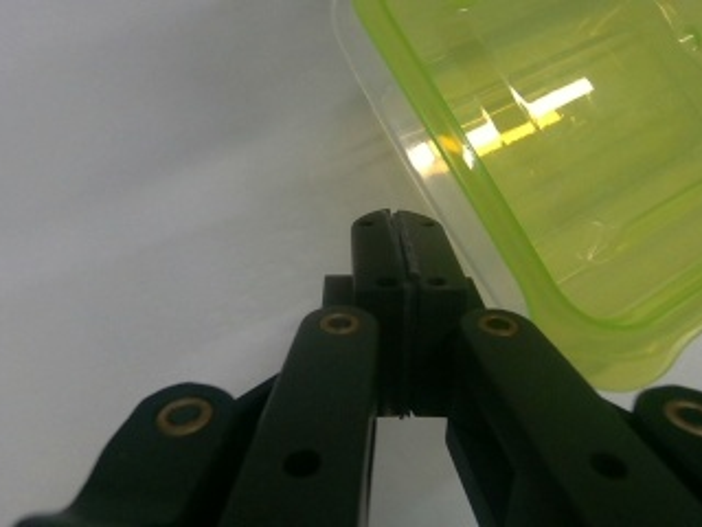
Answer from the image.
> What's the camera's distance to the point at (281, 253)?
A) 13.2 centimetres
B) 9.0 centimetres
A
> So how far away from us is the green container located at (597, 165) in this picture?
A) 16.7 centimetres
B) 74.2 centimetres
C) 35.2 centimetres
A
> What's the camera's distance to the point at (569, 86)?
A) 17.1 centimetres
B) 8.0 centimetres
A
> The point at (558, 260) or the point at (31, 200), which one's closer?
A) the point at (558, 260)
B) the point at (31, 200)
B
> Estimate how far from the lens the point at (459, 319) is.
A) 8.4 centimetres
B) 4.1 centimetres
A
